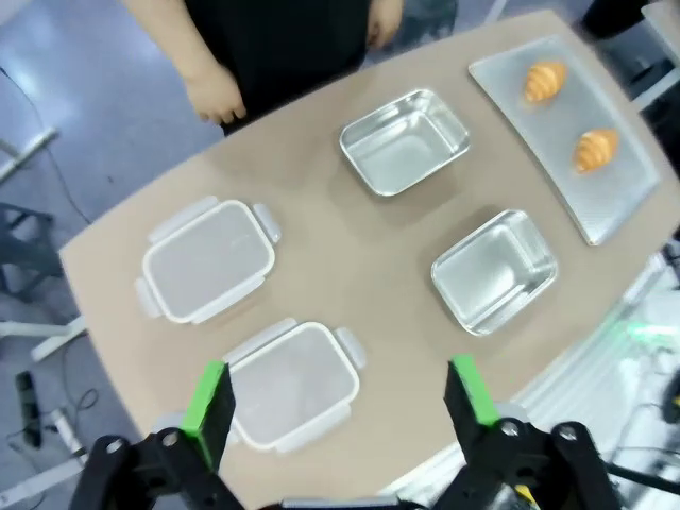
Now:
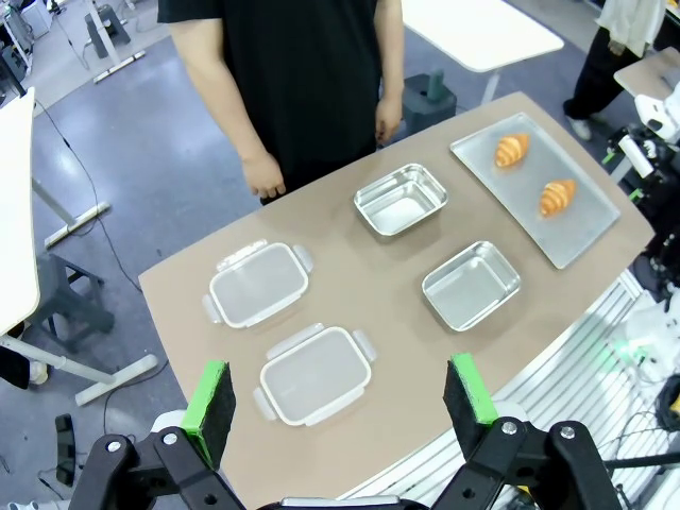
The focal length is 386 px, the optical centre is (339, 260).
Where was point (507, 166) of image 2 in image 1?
[539, 102]
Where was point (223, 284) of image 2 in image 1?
[161, 262]
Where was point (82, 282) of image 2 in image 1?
[28, 223]
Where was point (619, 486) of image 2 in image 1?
[618, 485]
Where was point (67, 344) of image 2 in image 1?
[20, 295]
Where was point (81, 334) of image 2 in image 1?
[34, 281]
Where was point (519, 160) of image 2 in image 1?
[552, 97]
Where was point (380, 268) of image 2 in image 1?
[374, 237]
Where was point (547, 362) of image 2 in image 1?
hidden
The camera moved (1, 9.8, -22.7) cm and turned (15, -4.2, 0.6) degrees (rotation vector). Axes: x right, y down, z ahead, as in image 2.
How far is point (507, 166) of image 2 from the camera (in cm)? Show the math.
In image 1: (539, 102)
Lens distortion: too large to triangulate
Estimated depth ≈ 90.3 cm
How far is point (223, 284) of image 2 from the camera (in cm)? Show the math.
In image 1: (161, 262)
Lens distortion: too large to triangulate
Estimated depth ≈ 76.9 cm
